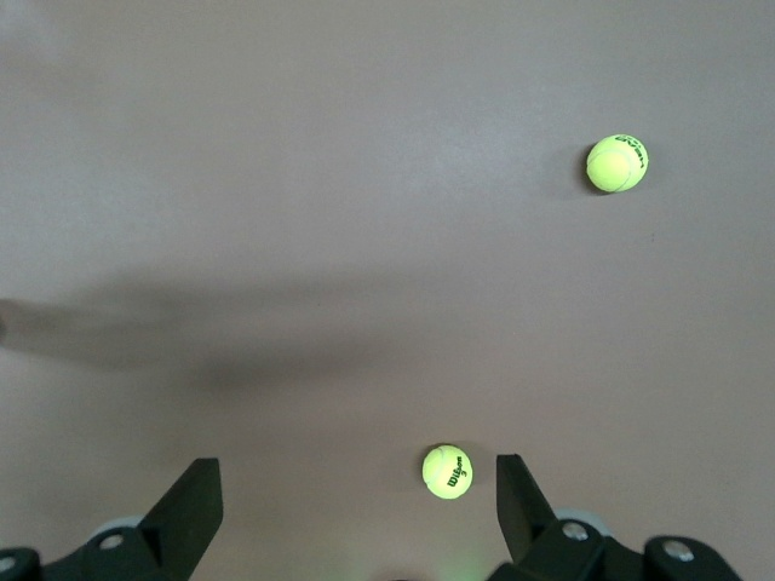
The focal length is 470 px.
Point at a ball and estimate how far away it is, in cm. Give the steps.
Location: (447, 470)
Edge pixels: (447, 444), (447, 499)
Size in pixels = 499 - 444 = 55 px
Physical size ≈ 7.0 cm
Distance from the camera = focal length × physical size / size in pixels = 470 × 7.0 / 55 = 59.8 cm
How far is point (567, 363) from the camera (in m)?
0.64
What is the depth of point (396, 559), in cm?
71.1
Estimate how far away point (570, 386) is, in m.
0.65
